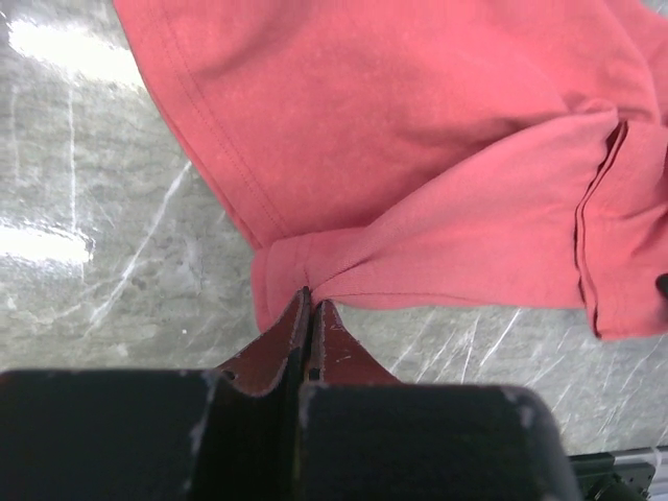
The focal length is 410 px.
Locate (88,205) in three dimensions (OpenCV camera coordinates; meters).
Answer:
(-0.124, -0.024, 0.206)

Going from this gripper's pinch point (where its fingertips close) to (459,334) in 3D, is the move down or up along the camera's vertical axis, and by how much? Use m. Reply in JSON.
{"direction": "down", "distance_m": 0.048}

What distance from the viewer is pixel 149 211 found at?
8.60 inches

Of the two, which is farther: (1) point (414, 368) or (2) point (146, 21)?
(1) point (414, 368)

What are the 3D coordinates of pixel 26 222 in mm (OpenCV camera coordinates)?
(-150, -15, 198)

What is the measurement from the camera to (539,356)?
37.9 cm

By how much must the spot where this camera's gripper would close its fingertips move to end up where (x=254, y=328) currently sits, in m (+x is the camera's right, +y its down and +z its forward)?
(-0.044, 0.030, 0.110)

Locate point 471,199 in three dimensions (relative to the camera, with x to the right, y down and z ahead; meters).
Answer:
(0.086, -0.033, 0.253)

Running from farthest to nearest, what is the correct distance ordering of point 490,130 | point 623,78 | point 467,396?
point 623,78, point 490,130, point 467,396

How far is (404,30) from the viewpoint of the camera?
233 millimetres

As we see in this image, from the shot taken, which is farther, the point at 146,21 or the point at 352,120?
the point at 352,120

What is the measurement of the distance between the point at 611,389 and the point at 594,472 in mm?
102

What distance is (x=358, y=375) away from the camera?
7.8 cm

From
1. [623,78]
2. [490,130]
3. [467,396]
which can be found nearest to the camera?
[467,396]

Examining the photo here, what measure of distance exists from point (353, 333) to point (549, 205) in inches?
6.92

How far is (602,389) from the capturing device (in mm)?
437

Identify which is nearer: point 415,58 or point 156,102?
point 156,102

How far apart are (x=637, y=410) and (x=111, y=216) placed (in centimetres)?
58.2

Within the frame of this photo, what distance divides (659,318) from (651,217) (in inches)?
3.43

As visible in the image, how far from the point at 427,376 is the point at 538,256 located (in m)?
0.128

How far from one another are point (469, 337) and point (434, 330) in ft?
0.126

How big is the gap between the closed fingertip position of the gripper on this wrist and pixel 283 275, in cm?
8.1

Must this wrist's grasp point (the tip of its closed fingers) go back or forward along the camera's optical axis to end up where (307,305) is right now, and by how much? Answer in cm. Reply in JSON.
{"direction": "back", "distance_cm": 2.0}

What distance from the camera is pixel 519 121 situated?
0.884ft

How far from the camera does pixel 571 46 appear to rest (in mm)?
284

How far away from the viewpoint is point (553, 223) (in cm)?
31.5

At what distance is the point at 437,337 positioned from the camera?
0.323 m
